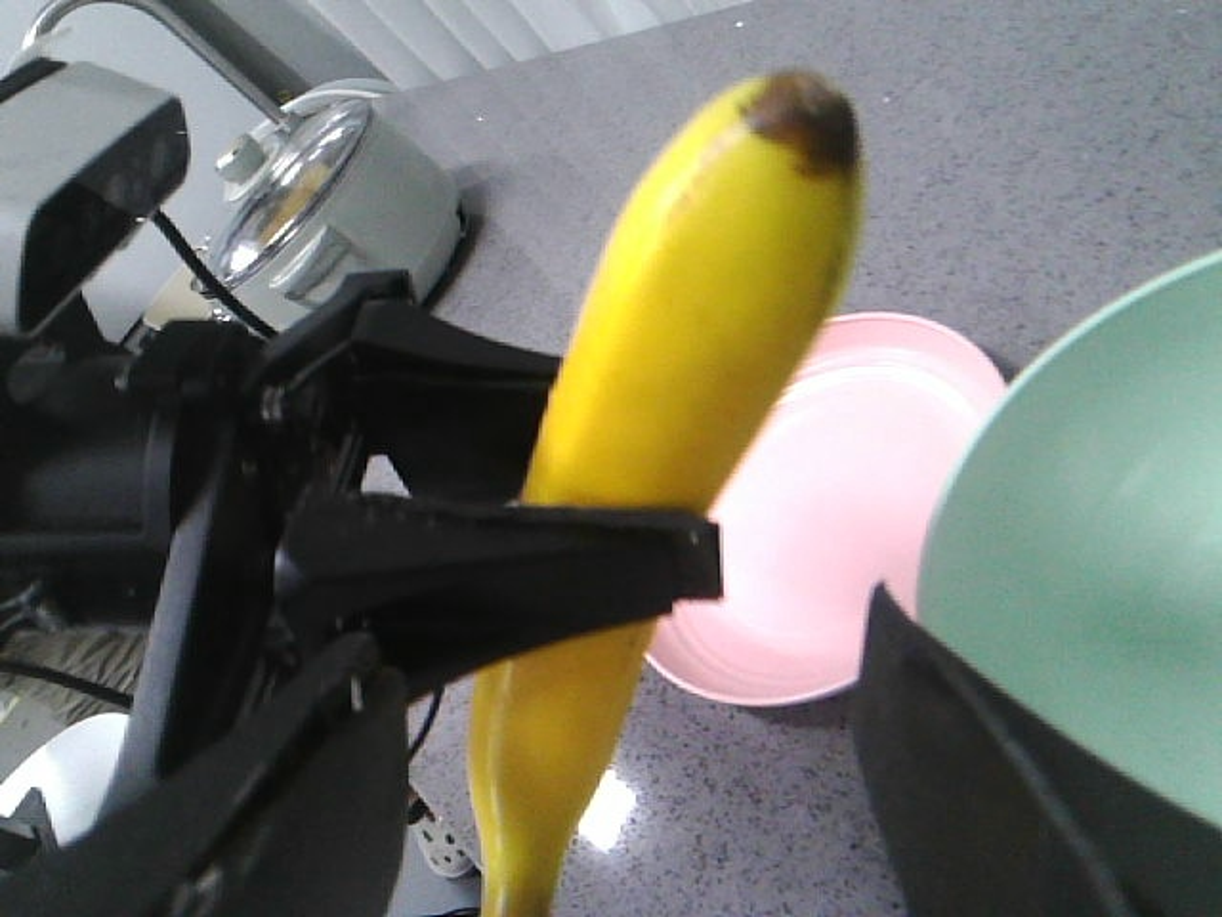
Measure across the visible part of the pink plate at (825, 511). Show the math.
Actual size ~ 18.9 cm
Edges: (744, 704), (927, 319)
Size in pixels = sqrt((927 - 744)**2 + (704 - 319)**2) = 426 px
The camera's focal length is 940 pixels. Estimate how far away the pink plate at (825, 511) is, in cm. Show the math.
Depth = focal length * actual size / size in pixels = 940 * 18.9 / 426 = 41.7 cm
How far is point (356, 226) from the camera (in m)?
0.814
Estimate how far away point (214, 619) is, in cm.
17.1
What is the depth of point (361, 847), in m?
0.101
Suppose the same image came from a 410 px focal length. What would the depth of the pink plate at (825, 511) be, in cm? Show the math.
Depth = focal length * actual size / size in pixels = 410 * 18.9 / 426 = 18.2 cm
